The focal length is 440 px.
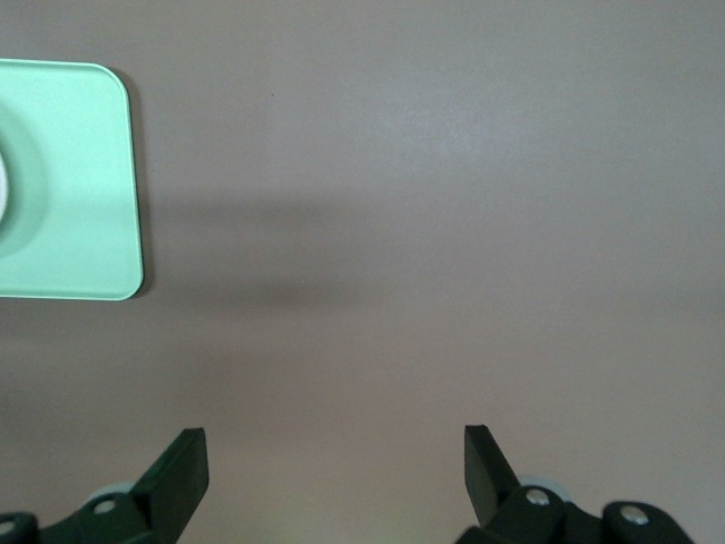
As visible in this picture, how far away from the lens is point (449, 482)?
0.610 metres

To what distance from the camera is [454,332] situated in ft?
1.816

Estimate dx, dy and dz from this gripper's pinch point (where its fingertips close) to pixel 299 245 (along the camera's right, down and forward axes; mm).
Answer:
(-67, -94, 360)

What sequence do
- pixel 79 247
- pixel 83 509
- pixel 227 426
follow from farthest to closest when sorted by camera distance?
pixel 227 426 → pixel 79 247 → pixel 83 509

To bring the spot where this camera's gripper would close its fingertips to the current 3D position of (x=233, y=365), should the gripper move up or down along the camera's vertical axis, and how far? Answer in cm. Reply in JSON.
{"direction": "down", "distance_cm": 5.8}

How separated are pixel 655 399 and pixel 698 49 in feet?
1.399

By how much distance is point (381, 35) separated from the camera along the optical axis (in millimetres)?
467

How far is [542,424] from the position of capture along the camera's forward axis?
0.588m

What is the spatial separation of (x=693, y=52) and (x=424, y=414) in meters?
0.522

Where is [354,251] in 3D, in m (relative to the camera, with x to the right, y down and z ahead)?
(-0.013, -0.027, 0.526)

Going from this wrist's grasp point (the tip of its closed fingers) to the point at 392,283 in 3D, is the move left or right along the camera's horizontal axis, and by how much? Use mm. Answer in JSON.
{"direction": "right", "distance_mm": 44}

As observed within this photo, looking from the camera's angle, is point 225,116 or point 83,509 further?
point 225,116

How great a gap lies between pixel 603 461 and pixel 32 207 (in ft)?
2.628

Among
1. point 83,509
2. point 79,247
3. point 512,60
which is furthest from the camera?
point 79,247

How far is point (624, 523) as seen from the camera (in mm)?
92

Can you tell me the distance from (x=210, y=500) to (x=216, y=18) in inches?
24.14

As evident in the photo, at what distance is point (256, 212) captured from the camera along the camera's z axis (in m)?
0.514

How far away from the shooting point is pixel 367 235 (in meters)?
0.522

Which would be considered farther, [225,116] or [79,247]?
[79,247]

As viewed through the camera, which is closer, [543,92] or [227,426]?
[543,92]

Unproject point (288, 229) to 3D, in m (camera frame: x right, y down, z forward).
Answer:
(-0.091, -0.052, 0.519)

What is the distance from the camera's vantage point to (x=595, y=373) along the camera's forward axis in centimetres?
57.0

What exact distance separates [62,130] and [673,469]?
0.893 m

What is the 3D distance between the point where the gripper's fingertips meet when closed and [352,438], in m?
0.457

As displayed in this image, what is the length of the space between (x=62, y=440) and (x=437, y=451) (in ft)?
1.670

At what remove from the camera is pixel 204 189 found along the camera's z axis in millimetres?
507

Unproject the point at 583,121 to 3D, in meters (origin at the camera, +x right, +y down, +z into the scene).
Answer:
(0.247, -0.172, 0.491)
